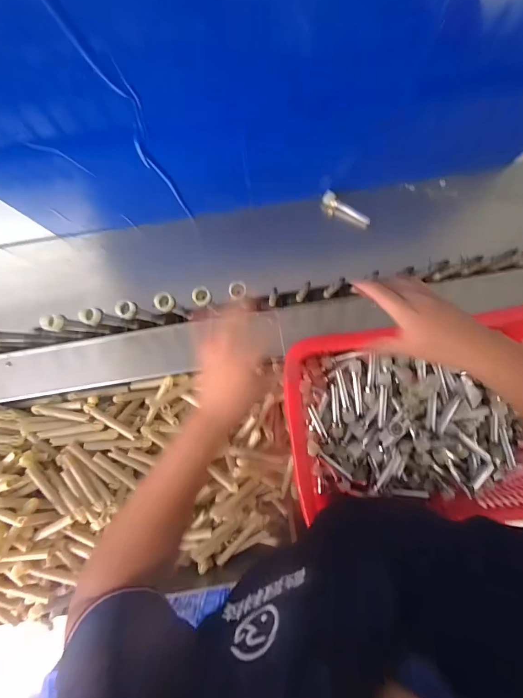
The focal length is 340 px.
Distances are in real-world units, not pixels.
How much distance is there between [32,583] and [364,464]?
0.590m

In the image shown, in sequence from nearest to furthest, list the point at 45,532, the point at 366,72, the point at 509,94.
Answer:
the point at 45,532, the point at 509,94, the point at 366,72

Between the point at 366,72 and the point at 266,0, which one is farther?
the point at 366,72

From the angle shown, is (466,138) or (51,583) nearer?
(51,583)

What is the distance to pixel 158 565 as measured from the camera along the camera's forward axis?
40.6cm

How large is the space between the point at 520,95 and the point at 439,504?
2.543 feet

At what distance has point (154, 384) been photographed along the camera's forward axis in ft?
2.201

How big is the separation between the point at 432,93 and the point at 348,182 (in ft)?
0.793

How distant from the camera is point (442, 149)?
74.2 cm

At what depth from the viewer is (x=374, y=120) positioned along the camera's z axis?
76.6 centimetres

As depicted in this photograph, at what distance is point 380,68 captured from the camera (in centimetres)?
69.4

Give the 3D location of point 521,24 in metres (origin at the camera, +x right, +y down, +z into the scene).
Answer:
(0.461, -0.575, 0.563)

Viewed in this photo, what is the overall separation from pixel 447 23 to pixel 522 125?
0.245 meters

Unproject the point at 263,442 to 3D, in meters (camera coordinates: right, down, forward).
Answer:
(0.003, 0.177, 0.692)

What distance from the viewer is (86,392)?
0.635 m

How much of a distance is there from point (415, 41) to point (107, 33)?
594mm

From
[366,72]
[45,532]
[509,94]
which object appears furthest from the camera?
[366,72]

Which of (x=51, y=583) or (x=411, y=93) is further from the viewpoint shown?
(x=411, y=93)

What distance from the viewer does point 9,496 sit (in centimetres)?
55.6

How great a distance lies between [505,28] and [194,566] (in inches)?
44.51

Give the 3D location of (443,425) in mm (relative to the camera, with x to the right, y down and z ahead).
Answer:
(301, 122, 591)

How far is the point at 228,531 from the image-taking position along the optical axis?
2.223 feet

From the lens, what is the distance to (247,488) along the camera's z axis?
693mm
